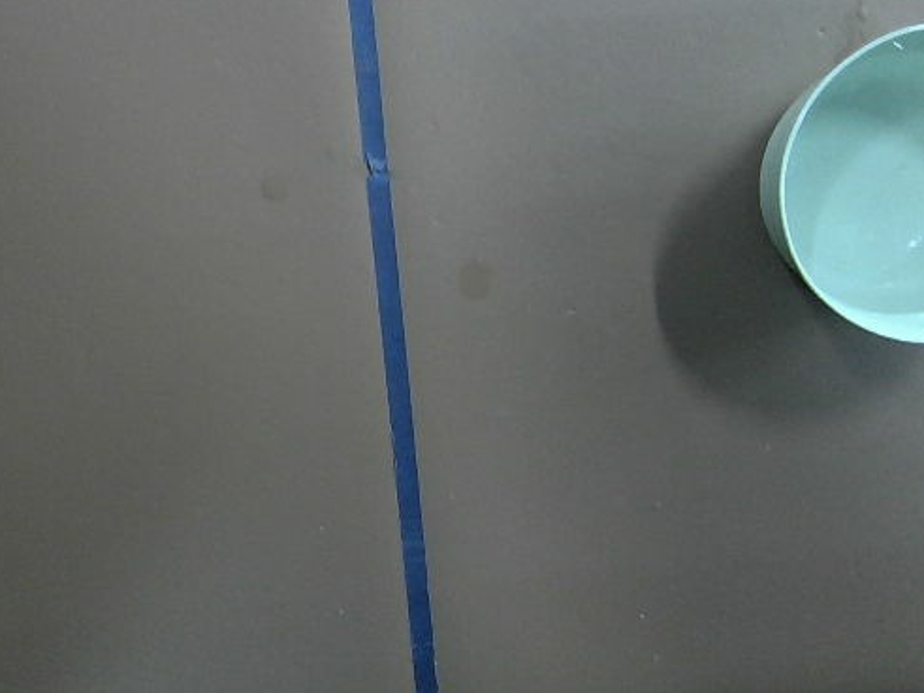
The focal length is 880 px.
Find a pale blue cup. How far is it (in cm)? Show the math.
Pixel: (864, 162)
Edges: (863, 48), (863, 326)
Apparent size = 326 − 48 = 278 px
Actual size ≈ 11.0 cm
Depth = focal length × actual size ÷ apparent size = 880 × 11.0 ÷ 278 = 34.8 cm
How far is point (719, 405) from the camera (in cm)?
37.2
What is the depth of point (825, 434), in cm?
37.2
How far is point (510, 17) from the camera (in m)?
0.357
